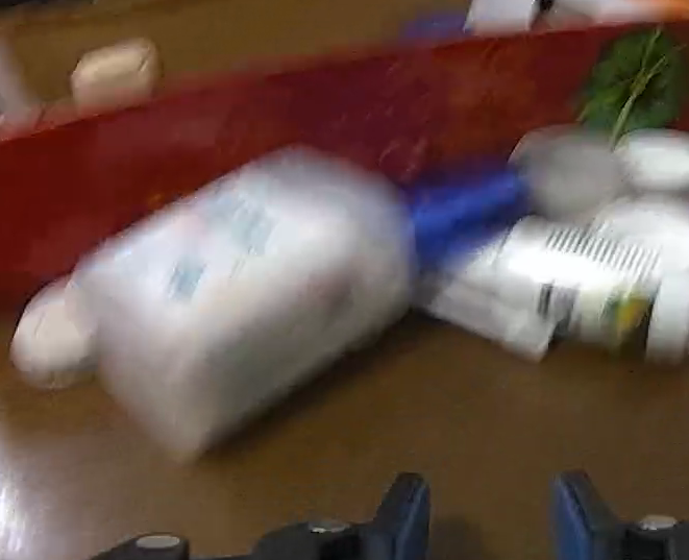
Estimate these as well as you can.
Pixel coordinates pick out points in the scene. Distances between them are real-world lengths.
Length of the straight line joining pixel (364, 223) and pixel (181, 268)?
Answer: The distance of pixel (364, 223) from pixel (181, 268) is about 5.1 centimeters.
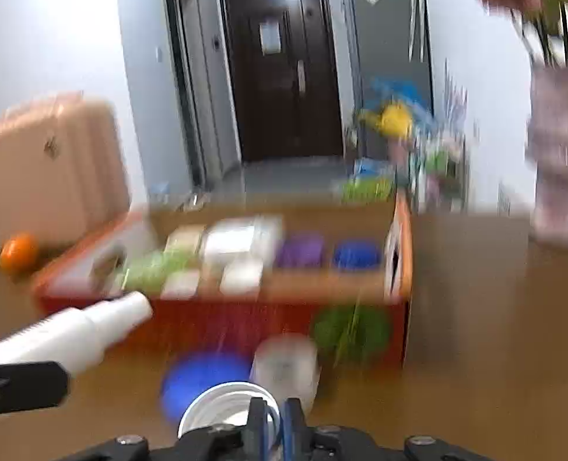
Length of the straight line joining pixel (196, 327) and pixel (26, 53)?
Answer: The distance of pixel (196, 327) from pixel (26, 53) is about 330.7 centimeters.
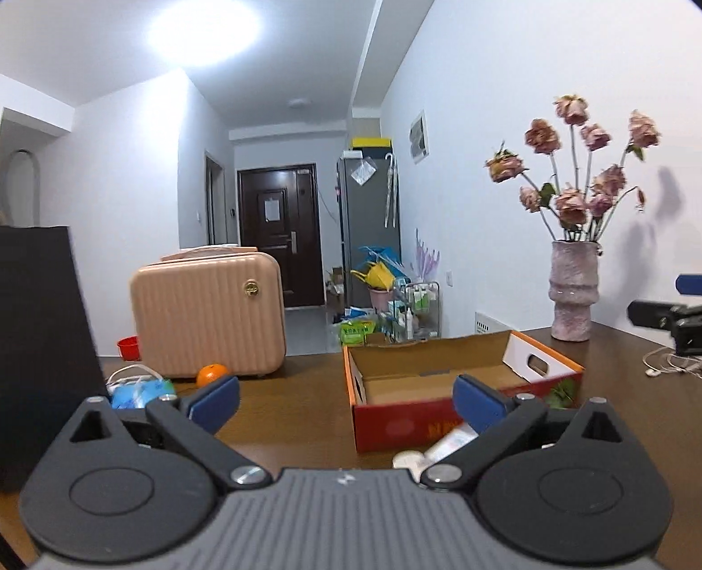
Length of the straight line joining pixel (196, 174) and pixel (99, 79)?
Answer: The distance of pixel (196, 174) from pixel (99, 79) is about 148.2 centimeters.
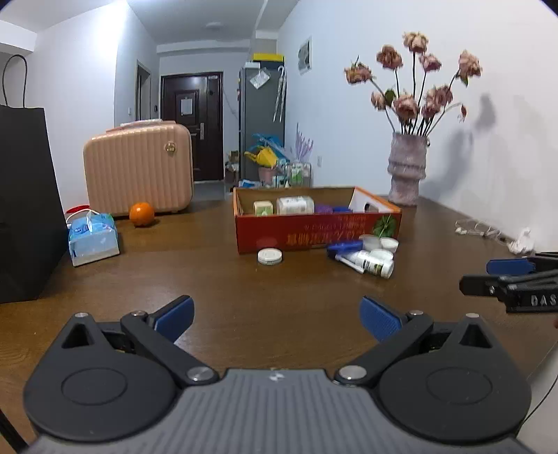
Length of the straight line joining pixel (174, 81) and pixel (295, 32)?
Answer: The distance of pixel (174, 81) from pixel (295, 32) is about 271.1 centimeters.
